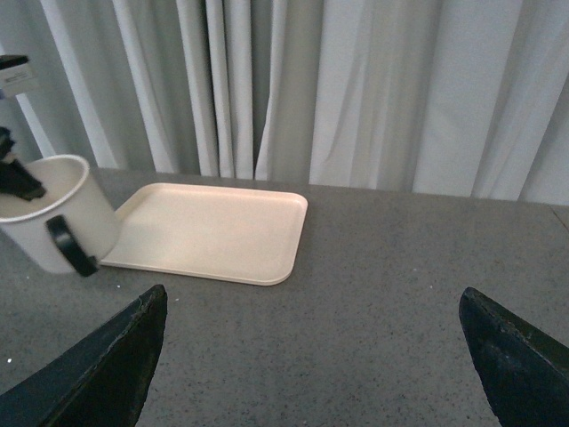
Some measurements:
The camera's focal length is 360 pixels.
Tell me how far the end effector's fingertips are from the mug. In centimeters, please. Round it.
Estimated at 33 centimetres.
